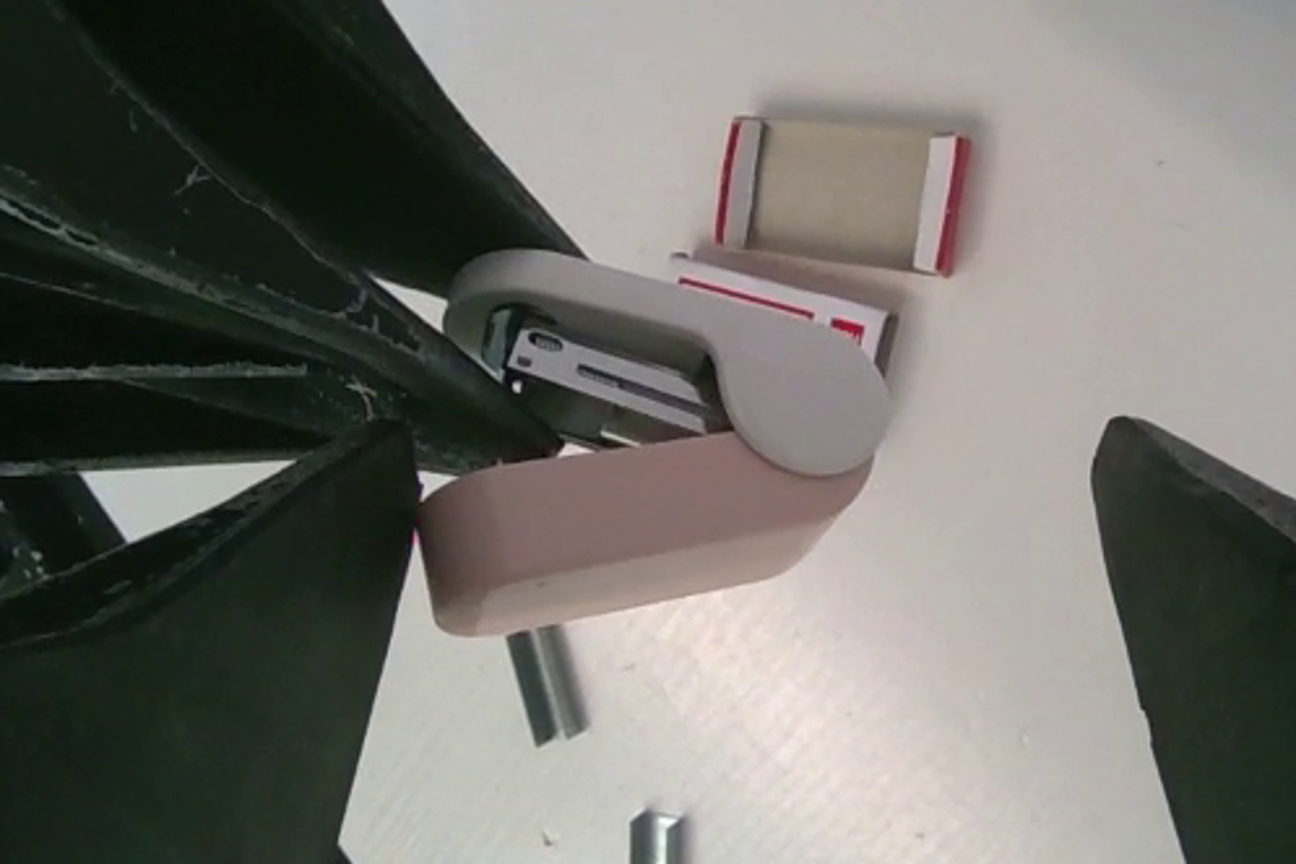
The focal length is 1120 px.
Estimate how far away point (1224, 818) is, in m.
0.108
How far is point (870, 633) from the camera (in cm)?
30.5
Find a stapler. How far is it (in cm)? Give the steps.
Location: (724, 402)
Edge pixels: (636, 604), (677, 287)
Span in pixels = √((677 − 636)² + (604 − 287)²) = 320 px
Real span ≈ 4.5 cm
Depth = focal length × real span ÷ span in pixels = 1120 × 4.5 ÷ 320 = 15.8 cm
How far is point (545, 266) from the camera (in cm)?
16.1
